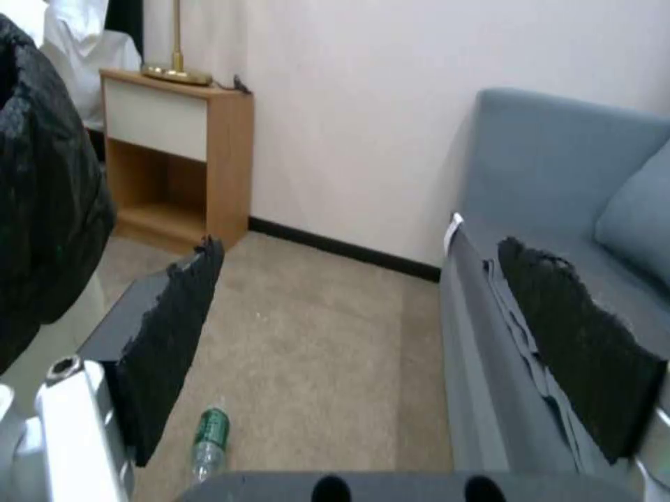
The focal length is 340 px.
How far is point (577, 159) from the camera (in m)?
1.003
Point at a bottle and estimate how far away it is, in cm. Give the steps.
Position in the image: (207, 436)
Opposite edges: (193, 444), (226, 447)
Apparent size = √((226 - 193)² + (447 - 444)²) = 33 px
Physical size ≈ 5.7 cm
Distance = focal length · physical size / apparent size = 340 · 5.7 / 33 = 58.7 cm
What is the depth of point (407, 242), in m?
1.356
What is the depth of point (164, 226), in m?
1.229
